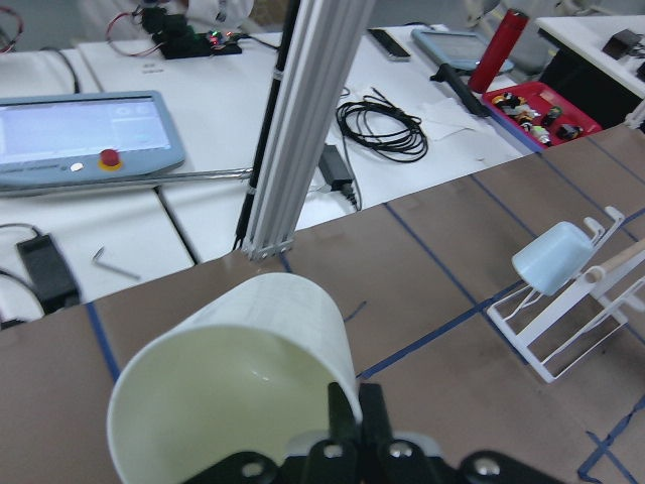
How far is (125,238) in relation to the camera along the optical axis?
2.326ft

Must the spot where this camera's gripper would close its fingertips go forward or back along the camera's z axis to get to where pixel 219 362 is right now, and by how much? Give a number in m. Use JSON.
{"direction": "forward", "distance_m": 0.039}

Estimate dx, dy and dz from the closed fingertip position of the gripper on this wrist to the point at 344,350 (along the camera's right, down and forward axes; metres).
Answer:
(-0.006, -0.020, 0.005)

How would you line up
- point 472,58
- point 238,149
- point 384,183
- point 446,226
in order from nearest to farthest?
point 446,226, point 238,149, point 384,183, point 472,58

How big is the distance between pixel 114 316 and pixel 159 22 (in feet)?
2.42

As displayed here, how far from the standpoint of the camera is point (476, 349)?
66.0cm

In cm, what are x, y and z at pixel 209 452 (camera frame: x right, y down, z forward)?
(-4.2, 7.6, 17.0)

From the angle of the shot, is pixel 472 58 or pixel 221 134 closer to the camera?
pixel 221 134

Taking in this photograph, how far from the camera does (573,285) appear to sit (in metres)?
0.58

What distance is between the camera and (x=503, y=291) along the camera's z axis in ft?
2.46

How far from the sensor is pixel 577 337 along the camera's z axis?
0.73 m

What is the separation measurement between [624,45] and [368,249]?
5.847 ft

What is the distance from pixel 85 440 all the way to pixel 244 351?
1.150ft

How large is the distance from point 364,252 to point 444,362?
200 millimetres

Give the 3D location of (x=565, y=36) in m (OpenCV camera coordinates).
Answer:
(0.977, -0.841, 1.890)

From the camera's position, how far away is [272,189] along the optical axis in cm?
54.5

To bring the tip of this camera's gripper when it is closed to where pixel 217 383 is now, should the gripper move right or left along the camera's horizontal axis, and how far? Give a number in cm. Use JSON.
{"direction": "left", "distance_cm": 5.7}

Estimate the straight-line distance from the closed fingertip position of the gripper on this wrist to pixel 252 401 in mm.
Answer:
56

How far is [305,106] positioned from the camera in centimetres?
47.6

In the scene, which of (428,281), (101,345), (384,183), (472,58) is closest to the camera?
(101,345)

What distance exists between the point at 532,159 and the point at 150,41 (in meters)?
0.91

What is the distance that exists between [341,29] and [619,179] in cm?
95.5

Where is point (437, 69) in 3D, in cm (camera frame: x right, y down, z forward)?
(33.0, -51.2, 136.8)

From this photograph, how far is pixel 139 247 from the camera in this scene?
0.70m

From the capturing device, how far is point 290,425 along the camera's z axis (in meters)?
0.19

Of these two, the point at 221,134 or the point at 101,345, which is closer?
the point at 101,345

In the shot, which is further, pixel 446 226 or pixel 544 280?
pixel 446 226
